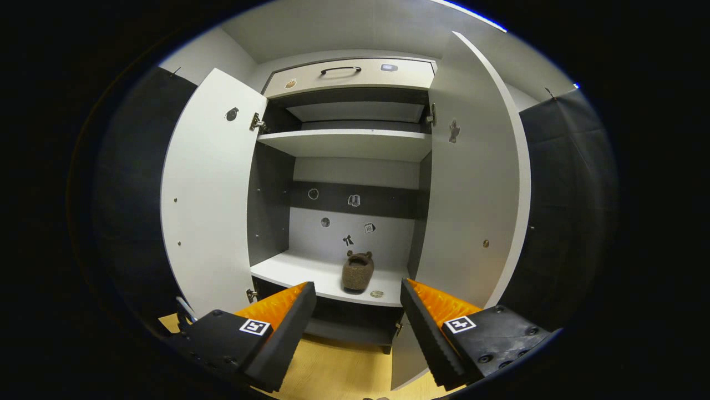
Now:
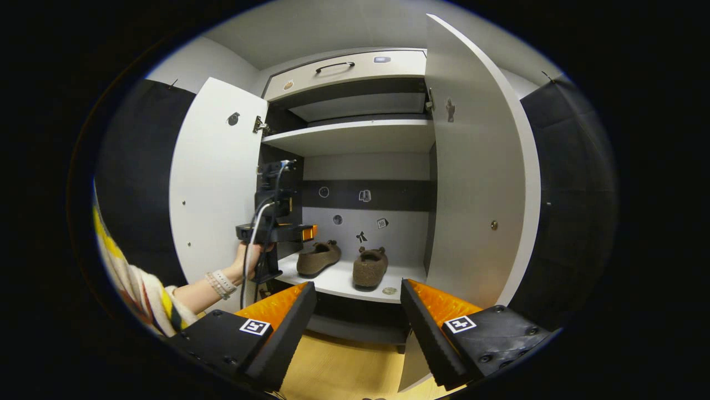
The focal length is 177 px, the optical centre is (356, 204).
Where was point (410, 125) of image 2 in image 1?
[408, 137]
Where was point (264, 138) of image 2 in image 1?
[260, 136]
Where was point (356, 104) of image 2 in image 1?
[355, 109]
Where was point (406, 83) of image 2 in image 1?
[409, 93]
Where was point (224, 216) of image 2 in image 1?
[216, 215]
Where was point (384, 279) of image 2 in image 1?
[371, 283]
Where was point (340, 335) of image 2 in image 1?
[328, 336]
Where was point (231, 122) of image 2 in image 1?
[229, 117]
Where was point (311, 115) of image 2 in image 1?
[307, 116]
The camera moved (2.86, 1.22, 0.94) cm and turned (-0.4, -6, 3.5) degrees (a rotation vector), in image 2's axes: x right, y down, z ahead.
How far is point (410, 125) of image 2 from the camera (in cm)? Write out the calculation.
Same point in image 1: (408, 137)
Lens distortion: too large to triangulate
Depth by eye ≈ 35.8 cm
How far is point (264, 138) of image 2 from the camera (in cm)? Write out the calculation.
Same point in image 1: (260, 136)
Lens distortion: too large to triangulate
Depth by eye ≈ 45.7 cm
